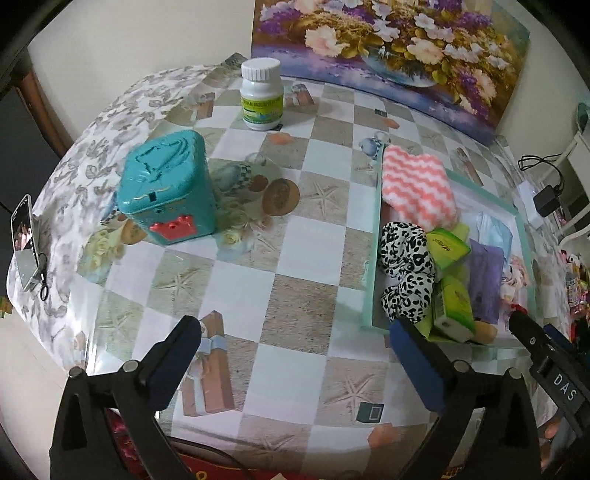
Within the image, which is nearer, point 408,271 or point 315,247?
point 408,271

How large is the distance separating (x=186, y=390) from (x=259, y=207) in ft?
0.659

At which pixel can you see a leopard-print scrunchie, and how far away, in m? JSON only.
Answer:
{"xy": [405, 269], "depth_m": 0.180}

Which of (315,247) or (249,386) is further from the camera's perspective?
(315,247)

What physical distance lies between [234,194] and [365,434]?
0.286 metres

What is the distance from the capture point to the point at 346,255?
0.742 feet

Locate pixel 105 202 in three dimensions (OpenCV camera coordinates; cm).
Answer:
(-27.0, -7.4, 23.4)

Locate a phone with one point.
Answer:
(24, 229)

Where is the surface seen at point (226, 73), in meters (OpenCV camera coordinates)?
(-0.148, -0.396, 0.365)

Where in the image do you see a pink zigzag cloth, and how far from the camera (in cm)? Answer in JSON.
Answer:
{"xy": [416, 184], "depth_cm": 21.0}

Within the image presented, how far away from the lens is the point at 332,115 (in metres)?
0.320

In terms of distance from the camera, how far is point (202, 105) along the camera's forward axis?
0.316 m

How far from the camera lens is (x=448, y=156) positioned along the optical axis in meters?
0.309

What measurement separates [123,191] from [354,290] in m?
0.227

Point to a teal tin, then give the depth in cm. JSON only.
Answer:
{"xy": [168, 192], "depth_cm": 14.4}

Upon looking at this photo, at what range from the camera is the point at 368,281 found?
0.682ft

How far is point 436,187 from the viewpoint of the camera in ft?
0.660

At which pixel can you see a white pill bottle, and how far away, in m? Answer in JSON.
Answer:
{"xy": [261, 96], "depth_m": 0.236}

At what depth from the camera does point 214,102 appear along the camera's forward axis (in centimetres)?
32.4

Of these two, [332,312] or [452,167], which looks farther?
[452,167]

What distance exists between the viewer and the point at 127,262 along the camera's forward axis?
0.202 m

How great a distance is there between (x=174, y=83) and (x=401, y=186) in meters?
0.542

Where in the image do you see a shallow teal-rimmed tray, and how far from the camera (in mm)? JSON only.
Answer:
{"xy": [370, 284], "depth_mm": 192}
